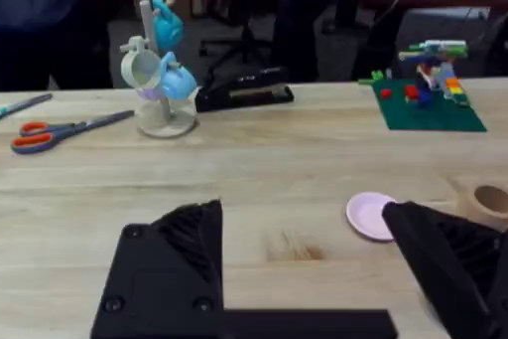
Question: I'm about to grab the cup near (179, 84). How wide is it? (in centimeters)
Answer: 6.1 centimeters

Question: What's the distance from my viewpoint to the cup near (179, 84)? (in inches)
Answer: 21.4 inches

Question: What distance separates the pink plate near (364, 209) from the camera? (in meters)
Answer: 0.492 meters

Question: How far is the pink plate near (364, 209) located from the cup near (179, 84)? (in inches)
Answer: 12.7 inches

